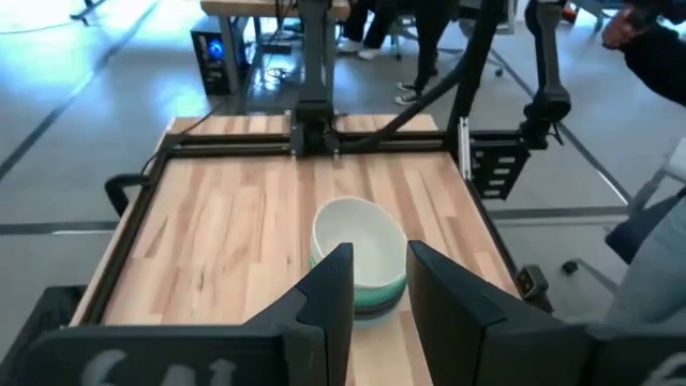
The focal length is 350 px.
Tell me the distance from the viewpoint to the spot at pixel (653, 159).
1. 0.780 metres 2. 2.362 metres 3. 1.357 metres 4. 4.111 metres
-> 2. 2.362 metres
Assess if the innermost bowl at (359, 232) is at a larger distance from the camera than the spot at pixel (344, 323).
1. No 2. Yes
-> 2. Yes
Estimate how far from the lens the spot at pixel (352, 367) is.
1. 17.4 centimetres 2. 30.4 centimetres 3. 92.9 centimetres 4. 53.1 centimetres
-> 4. 53.1 centimetres
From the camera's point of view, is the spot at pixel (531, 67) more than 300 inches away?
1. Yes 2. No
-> 2. No
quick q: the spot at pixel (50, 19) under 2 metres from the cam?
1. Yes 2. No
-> 2. No
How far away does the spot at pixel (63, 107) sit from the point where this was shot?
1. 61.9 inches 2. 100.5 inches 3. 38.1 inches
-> 2. 100.5 inches
